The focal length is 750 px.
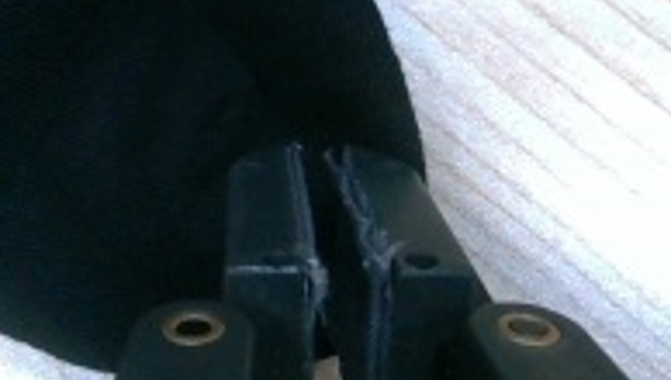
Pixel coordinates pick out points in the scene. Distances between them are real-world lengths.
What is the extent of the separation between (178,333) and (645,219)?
0.081 meters

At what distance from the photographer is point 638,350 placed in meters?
0.118

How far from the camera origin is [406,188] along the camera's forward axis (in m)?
0.091

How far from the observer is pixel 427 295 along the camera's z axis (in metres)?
0.076

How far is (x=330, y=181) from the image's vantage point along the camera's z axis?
0.096 meters

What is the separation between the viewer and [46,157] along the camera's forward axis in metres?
0.095

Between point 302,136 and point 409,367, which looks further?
point 302,136

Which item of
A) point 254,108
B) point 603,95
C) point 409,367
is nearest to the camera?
point 409,367

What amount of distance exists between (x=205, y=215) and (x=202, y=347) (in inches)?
1.16

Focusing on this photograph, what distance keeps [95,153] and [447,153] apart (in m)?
0.055

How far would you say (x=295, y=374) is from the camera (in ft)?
0.253

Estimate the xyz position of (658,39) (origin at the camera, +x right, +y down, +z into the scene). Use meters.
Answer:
(0.052, -0.025, 0.129)

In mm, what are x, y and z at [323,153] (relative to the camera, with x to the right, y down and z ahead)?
(-2, -5, 99)

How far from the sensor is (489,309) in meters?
0.078

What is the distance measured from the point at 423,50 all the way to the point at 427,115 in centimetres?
1.1

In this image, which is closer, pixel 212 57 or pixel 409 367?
pixel 409 367

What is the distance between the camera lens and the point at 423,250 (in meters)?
0.079

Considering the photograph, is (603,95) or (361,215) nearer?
(361,215)

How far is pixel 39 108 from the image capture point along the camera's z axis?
95 mm

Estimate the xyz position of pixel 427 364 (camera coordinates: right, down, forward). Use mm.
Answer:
(9, 18, 78)

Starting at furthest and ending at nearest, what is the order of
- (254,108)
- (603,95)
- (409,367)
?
(603,95) > (254,108) > (409,367)

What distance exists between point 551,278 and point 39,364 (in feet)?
0.248

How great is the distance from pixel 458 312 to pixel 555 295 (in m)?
0.047
